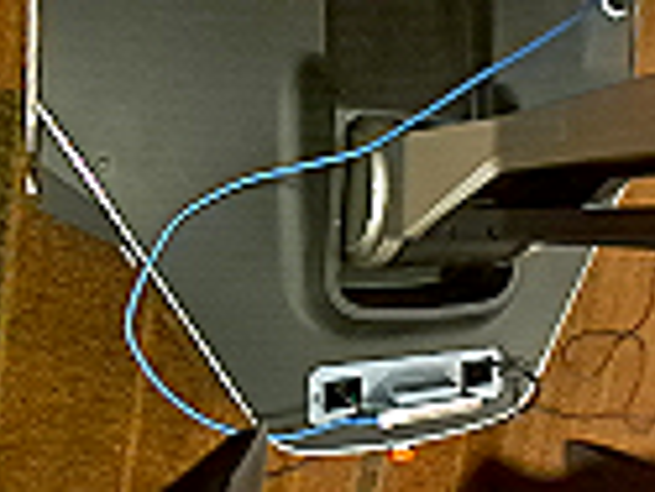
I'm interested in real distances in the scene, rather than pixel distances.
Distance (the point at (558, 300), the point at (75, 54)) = 53.4 cm
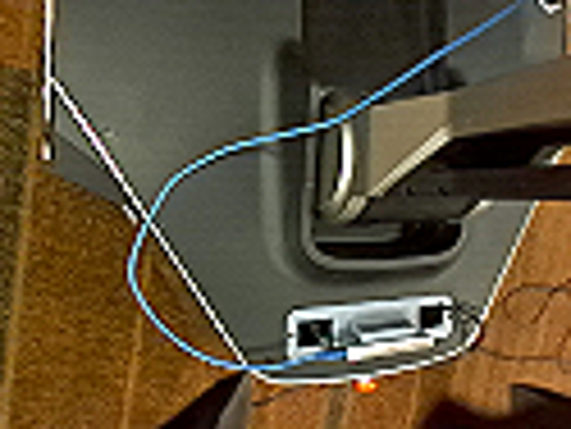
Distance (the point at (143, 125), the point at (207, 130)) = 5.8 cm
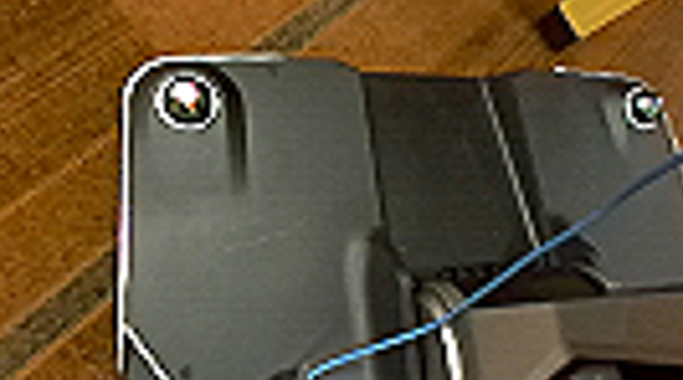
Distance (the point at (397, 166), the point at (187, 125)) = 21.3 cm
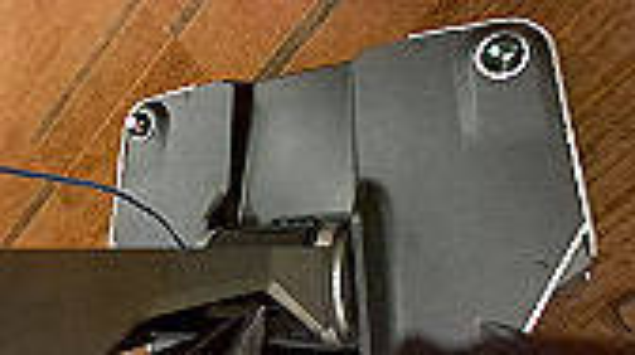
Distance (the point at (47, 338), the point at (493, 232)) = 38.3 cm
